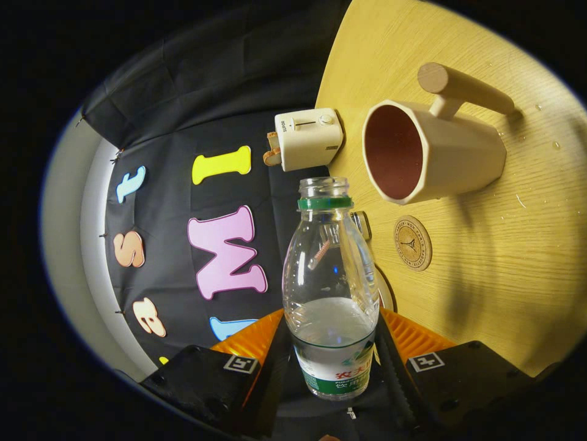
Who's closer to the camera, the point at (411,267) or the bottle near (330,288)? The bottle near (330,288).
How far off is the point at (321,173) from the bottle near (330,288)? 0.703 metres.
How far does the point at (398,285) lie from the point of view of this shot? 0.309 metres.
How far back from the lens is the point at (164,234)? 0.735 metres.
Looking at this photo, what's the depth of the point at (321,173)? 0.749 metres.
How much distance lies between the point at (164,234) and the point at (398,285), point to point? 0.866 metres.
Estimate, in the real 3D scene, the distance from the point at (283,97) to the point at (213,263). 0.917 metres.
Find the distance between the point at (283,97) and the camera. 0.834 metres.
